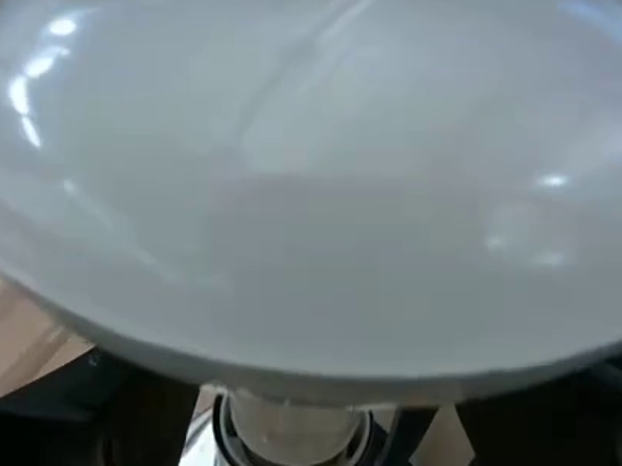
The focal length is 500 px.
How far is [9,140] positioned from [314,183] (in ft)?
0.130

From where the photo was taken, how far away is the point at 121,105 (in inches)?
2.55

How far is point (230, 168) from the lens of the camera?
6.1 centimetres

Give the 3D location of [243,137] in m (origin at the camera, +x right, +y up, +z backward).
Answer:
(-0.009, 0.013, -0.064)

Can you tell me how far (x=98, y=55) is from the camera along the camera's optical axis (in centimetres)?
7.0

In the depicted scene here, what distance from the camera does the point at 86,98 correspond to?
2.56 inches

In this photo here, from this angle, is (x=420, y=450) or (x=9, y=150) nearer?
(x=9, y=150)

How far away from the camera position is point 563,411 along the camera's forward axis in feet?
0.223

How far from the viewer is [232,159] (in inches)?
2.45

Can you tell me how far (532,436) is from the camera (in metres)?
0.074

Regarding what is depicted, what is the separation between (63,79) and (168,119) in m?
0.017

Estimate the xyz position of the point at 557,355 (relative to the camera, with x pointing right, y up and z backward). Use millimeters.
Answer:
(25, -13, -53)

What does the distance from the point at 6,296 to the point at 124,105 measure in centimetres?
23.0

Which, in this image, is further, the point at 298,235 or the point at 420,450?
the point at 420,450

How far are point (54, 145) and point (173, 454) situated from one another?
0.181ft

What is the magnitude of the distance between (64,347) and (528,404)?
0.210 meters

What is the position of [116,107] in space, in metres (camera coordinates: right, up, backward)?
(-0.026, 0.017, -0.065)

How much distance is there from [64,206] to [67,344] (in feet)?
0.644

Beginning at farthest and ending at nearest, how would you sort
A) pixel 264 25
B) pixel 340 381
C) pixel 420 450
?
pixel 420 450 > pixel 264 25 > pixel 340 381

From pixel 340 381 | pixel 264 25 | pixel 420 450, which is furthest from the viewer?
pixel 420 450

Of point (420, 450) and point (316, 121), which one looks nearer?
point (316, 121)

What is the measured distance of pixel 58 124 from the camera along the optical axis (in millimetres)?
62

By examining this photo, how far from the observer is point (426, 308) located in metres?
0.054
